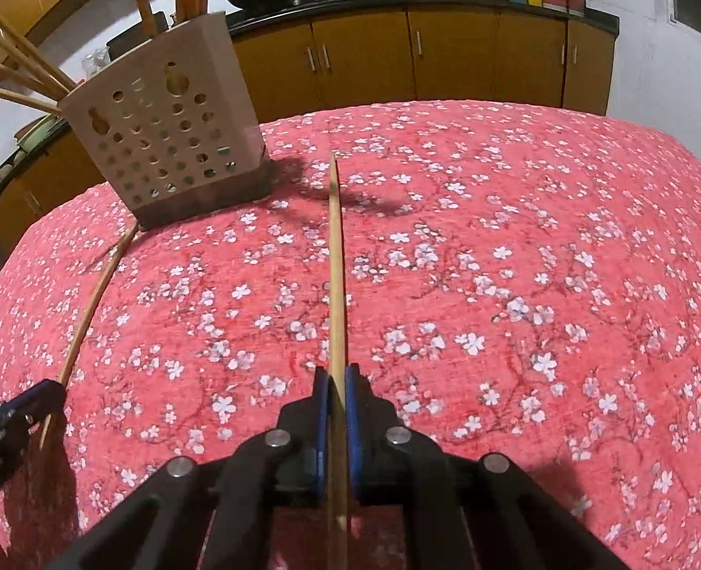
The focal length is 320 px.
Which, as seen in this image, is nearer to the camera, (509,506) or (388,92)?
(509,506)

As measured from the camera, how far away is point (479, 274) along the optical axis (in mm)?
155

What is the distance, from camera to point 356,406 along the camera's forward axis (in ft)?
0.281

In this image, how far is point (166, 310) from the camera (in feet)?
0.558

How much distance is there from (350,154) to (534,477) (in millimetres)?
253

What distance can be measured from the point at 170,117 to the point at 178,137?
0.017 m

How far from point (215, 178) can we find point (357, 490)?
0.726ft

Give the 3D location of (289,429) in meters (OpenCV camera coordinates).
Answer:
(-0.016, 0.038, 0.077)

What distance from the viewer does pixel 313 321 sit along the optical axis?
0.151m

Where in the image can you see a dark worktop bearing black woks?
(321, 0)

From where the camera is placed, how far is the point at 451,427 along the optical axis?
0.111m

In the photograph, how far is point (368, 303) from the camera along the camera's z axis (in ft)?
0.503

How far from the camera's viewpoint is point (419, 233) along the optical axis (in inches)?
7.06

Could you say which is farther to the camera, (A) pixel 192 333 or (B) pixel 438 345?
(A) pixel 192 333

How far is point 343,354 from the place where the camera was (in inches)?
5.17

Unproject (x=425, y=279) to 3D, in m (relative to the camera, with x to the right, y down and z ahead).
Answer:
(0.038, -0.003, 0.158)

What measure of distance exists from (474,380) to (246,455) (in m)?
0.096

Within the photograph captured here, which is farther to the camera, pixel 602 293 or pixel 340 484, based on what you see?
pixel 602 293
